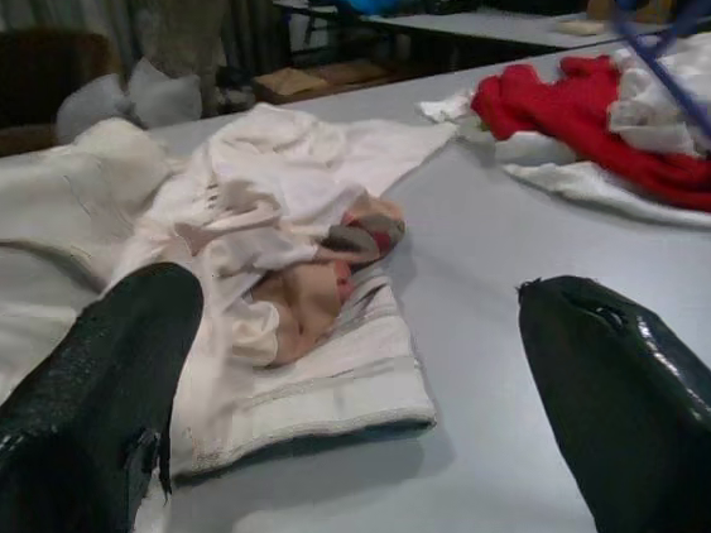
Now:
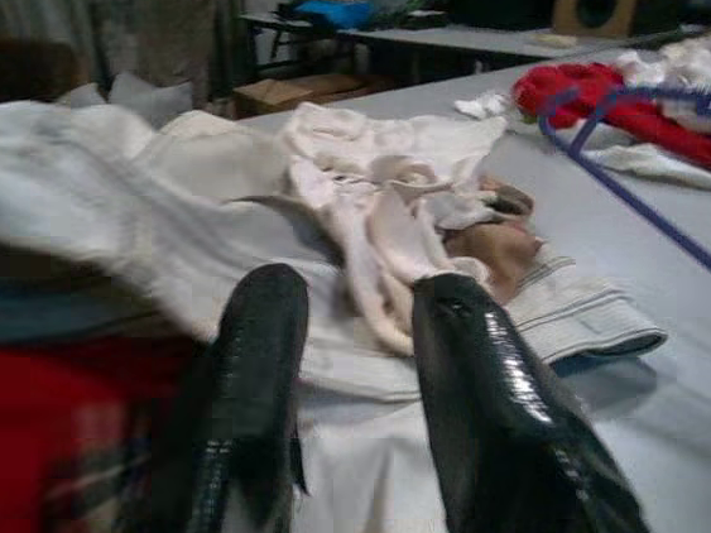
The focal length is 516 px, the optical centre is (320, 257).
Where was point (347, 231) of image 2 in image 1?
[115, 275]
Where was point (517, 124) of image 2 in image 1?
[471, 131]
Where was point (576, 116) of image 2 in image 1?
[517, 128]
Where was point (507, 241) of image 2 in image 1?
[313, 287]
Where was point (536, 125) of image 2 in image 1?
[489, 133]
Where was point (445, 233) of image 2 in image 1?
[263, 272]
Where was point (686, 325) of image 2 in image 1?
[493, 395]
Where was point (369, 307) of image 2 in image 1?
hidden
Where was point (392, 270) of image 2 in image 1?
hidden
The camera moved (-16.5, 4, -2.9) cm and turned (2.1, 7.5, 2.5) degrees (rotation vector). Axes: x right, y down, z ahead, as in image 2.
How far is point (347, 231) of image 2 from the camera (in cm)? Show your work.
Match in image 1: (115, 275)
Lens distortion: small
With the camera's turn undone = (115, 275) rotated by (-2.1, -7.5, -2.5) degrees = (33, 307)
Shift in x = 33 - 347 = -314 px
Pixels from centre = 33 - 320 = -287 px
Depth = (focal length · move right - pixels from centre · move ahead) / shift = (516 · (-16.5) - (-287) · (-2.9)) / (-314) = (-8514 - 832.3) / (-314) = -9346.3 / (-314) = 29.8 cm
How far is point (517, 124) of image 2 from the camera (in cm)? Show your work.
Match in image 1: (471, 131)
Lens distortion: small
With the camera's turn undone = (471, 131) rotated by (-2.1, -7.5, -2.5) degrees = (394, 149)
Shift in x = 394 - 517 = -123 px
Pixels from centre = 394 - 320 = 74 px
Depth = (focal length · move right - pixels from centre · move ahead) / shift = (516 · (-16.5) - 74 · (-2.9)) / (-123) = (-8514 - (-214.6)) / (-123) = -8299.4 / (-123) = 67.5 cm
